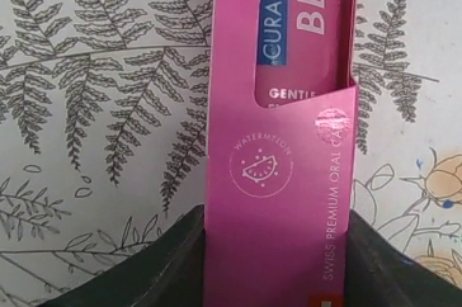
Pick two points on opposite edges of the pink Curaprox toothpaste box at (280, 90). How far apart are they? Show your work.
Physical size ≈ 3.7 cm
Endpoints: (210, 88), (356, 93)
Size in the image = √((356 - 210)² + (93 - 88)²) = 146 px
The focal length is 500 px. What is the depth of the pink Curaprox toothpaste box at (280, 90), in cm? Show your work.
Distance = focal length · physical size / size in the image = 500 · 3.7 / 146 = 12.7 cm
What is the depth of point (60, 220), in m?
0.156
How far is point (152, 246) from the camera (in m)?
0.110
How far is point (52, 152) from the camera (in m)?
0.154
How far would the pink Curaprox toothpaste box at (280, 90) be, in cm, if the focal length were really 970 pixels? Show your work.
Distance = focal length · physical size / size in the image = 970 · 3.7 / 146 = 24.6 cm
